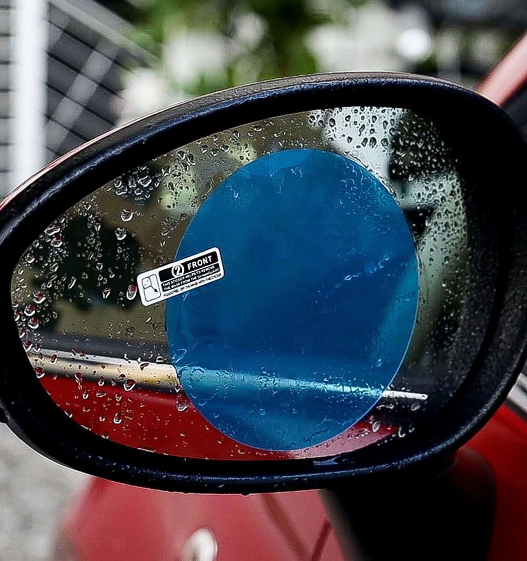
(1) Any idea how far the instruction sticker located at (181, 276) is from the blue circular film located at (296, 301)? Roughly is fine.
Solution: roughly 43 mm
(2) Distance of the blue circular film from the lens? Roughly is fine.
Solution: 437 mm from the camera.
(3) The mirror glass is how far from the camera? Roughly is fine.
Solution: The mirror glass sits about 430 mm away.
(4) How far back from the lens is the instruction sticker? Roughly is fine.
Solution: Roughly 416 mm from the viewpoint.
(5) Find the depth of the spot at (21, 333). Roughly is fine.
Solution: Around 408 mm.
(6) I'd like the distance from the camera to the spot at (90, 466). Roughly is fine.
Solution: The spot at (90, 466) sits about 420 mm away.
